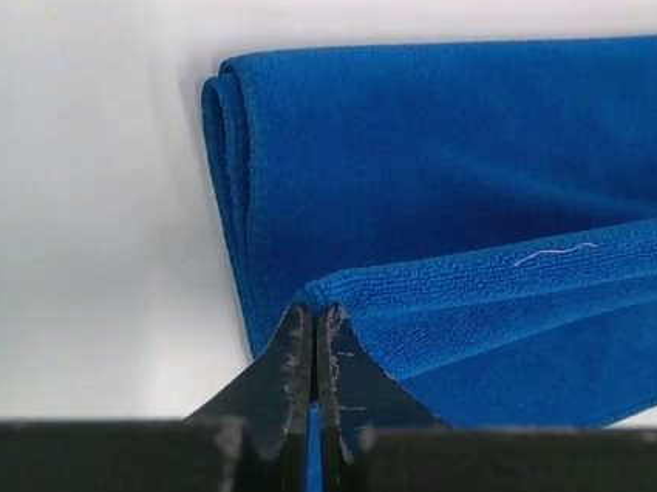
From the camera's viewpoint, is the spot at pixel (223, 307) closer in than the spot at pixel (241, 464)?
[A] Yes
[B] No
B
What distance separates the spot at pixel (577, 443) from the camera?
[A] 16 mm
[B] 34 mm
B
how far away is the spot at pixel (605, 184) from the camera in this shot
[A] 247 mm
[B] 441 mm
A
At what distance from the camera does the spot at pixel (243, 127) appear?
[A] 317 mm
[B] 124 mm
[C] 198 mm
C
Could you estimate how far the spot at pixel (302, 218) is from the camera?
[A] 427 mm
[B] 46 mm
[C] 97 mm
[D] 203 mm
D
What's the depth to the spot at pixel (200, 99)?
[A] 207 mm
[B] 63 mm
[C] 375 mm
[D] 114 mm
A
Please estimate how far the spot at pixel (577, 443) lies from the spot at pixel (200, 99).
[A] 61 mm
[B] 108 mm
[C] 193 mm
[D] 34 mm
C
